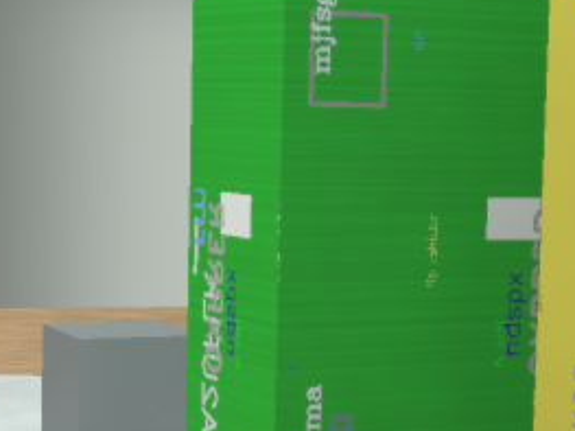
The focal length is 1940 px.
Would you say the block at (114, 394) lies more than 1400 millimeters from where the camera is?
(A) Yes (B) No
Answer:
(B) No
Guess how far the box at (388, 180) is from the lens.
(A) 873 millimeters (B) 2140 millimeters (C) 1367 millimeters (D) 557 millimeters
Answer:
(D) 557 millimeters
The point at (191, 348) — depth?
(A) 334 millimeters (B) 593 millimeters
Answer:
(B) 593 millimeters
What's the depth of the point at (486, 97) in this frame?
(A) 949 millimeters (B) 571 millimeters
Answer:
(B) 571 millimeters
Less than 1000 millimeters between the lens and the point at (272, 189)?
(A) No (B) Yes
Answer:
(B) Yes
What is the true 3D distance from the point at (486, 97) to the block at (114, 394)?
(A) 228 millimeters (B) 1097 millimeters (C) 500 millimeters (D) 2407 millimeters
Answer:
(A) 228 millimeters
